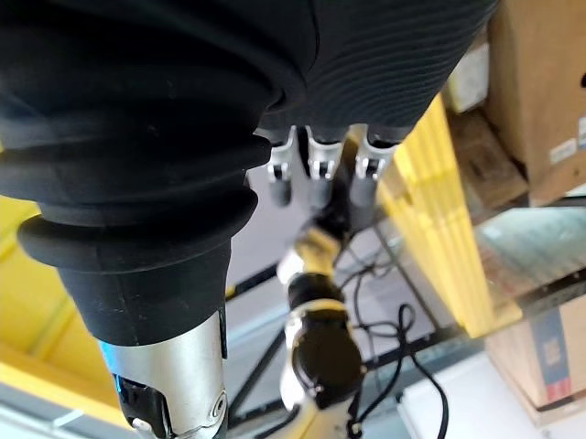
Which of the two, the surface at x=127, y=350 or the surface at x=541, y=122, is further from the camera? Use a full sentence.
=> Between the surface at x=127, y=350 and the surface at x=541, y=122, the more distant from the lens is the surface at x=541, y=122.
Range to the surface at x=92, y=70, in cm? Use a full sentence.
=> Looking through the camera, the surface at x=92, y=70 is about 4.2 cm away.
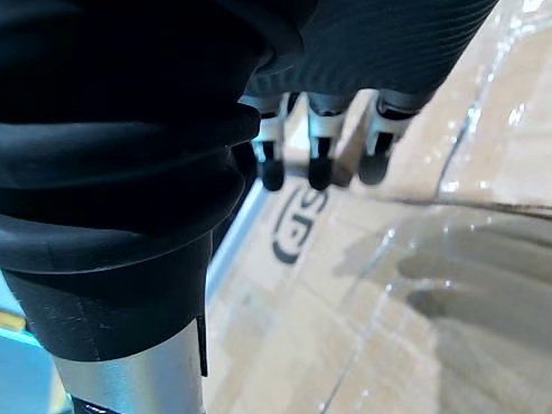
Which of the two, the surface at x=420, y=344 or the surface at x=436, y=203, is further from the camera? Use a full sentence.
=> Between the surface at x=420, y=344 and the surface at x=436, y=203, the more distant from the lens is the surface at x=436, y=203.
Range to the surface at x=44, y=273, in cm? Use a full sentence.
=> Looking through the camera, the surface at x=44, y=273 is about 5.1 cm away.
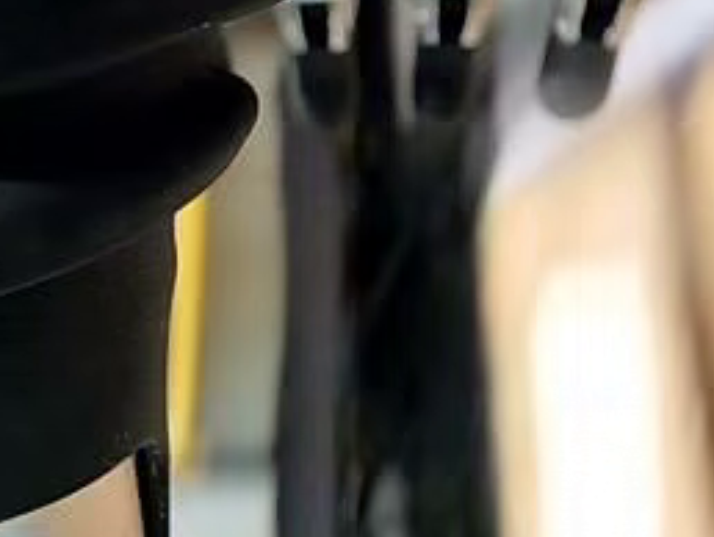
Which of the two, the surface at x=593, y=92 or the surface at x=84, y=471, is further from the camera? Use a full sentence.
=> Between the surface at x=593, y=92 and the surface at x=84, y=471, the more distant from the lens is the surface at x=593, y=92.
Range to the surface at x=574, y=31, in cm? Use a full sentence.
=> Looking through the camera, the surface at x=574, y=31 is about 14.3 cm away.
